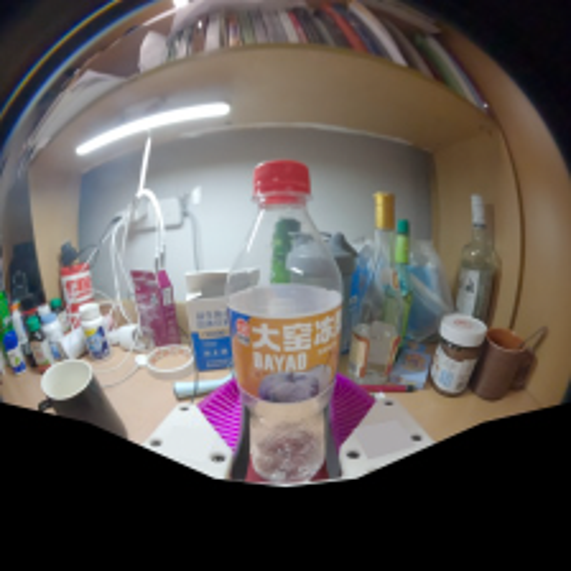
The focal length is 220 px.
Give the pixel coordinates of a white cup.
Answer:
(70, 388)

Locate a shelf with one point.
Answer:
(307,77)

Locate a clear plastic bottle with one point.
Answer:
[284, 319]

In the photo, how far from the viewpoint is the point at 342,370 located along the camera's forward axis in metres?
0.316

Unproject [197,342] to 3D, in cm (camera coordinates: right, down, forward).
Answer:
(-14.1, 9.3, 32.4)

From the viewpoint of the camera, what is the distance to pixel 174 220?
530mm

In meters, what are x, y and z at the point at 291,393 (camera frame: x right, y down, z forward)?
(0.002, 0.048, 0.089)

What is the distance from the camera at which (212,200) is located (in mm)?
529

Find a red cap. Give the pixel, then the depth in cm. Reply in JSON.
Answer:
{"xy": [284, 182], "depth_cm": 8.8}

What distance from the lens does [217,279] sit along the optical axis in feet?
1.088

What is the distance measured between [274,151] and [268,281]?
1.792ft

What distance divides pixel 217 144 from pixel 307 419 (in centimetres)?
63.1

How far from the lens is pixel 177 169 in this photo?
503mm

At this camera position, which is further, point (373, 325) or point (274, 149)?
point (274, 149)

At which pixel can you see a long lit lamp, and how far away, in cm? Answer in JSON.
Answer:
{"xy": [151, 121], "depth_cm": 24.7}

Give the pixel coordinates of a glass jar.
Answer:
[460, 353]

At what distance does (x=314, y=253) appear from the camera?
0.088 m

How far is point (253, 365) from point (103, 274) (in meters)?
0.735

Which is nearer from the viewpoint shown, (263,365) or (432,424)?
(263,365)

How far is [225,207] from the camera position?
0.535 meters

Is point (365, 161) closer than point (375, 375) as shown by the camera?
No

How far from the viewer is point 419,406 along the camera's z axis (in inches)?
9.30

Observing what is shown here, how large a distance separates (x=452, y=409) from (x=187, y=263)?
0.663m
